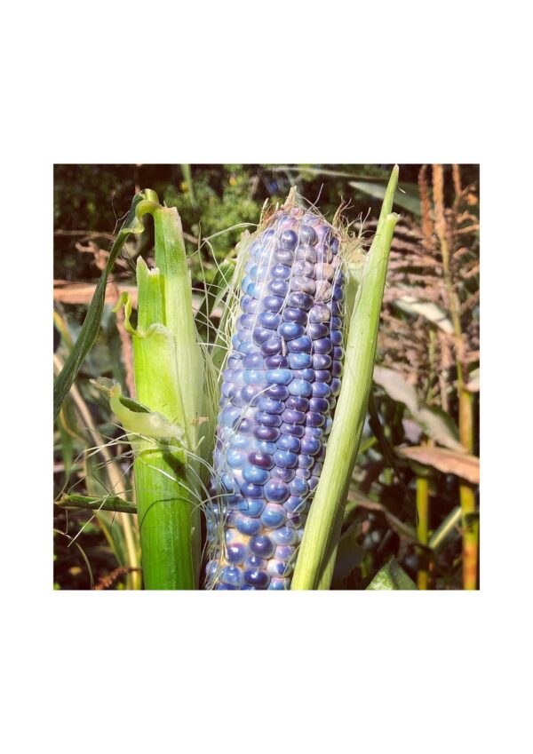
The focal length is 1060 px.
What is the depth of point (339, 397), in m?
0.436
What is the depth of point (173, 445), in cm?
42.9
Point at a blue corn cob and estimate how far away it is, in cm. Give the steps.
Location: (274, 401)
Endpoints: (245, 588), (306, 212)
Size in the image = √((306 - 245)² + (588 - 212)²) = 381 px
Physical size ≈ 15.3 cm
Depth = focal length × physical size / size in the image = 1060 × 15.3 / 381 = 42.6 cm
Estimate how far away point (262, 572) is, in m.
0.429
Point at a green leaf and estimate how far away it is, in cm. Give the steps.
Location: (347, 411)
Endpoints: (312, 585), (397, 170)
Size in the image = √((397 - 312)² + (585 - 170)²) = 424 px
Physical size ≈ 17.5 cm
Depth = focal length × physical size / size in the image = 1060 × 17.5 / 424 = 43.8 cm
